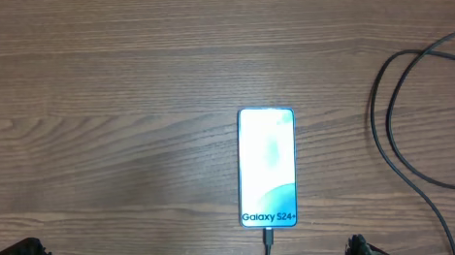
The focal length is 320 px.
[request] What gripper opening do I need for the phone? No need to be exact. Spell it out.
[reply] seven centimetres
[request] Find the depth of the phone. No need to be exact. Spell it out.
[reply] forty-two centimetres
